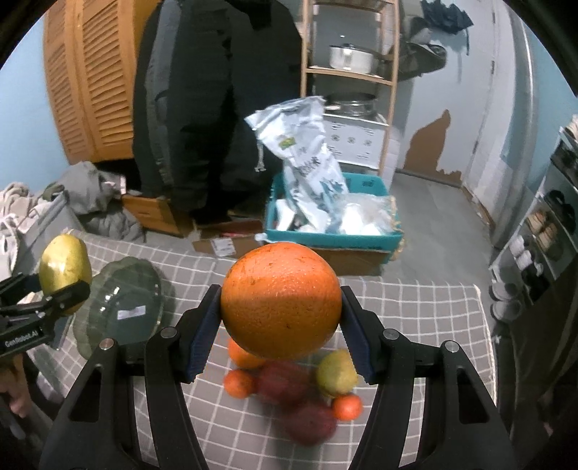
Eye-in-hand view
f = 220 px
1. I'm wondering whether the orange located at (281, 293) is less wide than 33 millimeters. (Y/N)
N
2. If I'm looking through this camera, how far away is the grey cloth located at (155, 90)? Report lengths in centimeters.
43.7 centimeters
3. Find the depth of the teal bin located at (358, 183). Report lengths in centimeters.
69.0 centimeters
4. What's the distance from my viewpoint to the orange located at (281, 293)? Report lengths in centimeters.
9.0 centimeters
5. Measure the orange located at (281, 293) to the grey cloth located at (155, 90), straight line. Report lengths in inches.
24.8 inches
